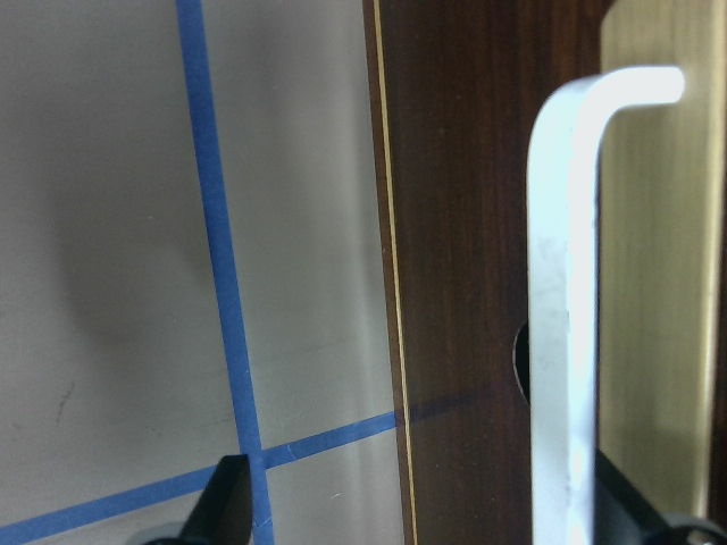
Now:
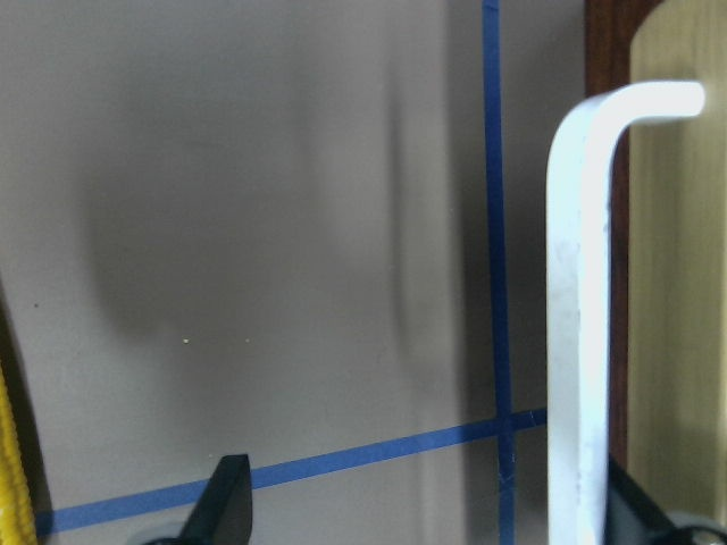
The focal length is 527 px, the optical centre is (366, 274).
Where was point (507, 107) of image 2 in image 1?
[220, 85]
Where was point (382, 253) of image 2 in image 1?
[50, 276]
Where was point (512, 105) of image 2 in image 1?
[228, 82]
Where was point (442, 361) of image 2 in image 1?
[157, 400]
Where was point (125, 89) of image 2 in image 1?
out of view
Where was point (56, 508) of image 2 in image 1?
out of view
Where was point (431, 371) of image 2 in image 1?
[142, 414]
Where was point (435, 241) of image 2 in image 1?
[130, 256]
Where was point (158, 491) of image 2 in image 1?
out of view
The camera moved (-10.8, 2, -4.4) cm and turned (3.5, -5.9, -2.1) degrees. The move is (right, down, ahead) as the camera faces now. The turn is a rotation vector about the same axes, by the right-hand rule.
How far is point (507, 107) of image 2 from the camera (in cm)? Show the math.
Match in image 1: (220, 85)
Lens distortion: small
Without the rotation = (220, 85) rotated by (-3.5, 5.9, 2.1) degrees = (285, 120)
Parallax in x = 285 - 507 = -222 px
Pixels from centre = 285 - 366 = -81 px
Depth = (focal length × move right - pixels from centre × move ahead) / parallax = (527 × (-10.8) - (-81) × (-4.4)) / (-222) = (-5691.6 - 356.4) / (-222) = -6048 / (-222) = 27.2 cm
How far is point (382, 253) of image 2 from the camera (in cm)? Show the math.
Match in image 1: (50, 276)
Lens distortion: small
Without the rotation = (50, 276) rotated by (-3.5, 5.9, 2.1) degrees = (119, 297)
Parallax in x = 119 - 382 = -263 px
Pixels from centre = 119 - 366 = -247 px
Depth = (focal length × move right - pixels from centre × move ahead) / parallax = (527 × (-10.8) - (-247) × (-4.4)) / (-263) = (-5691.6 - 1086.8) / (-263) = -6778.4 / (-263) = 25.8 cm
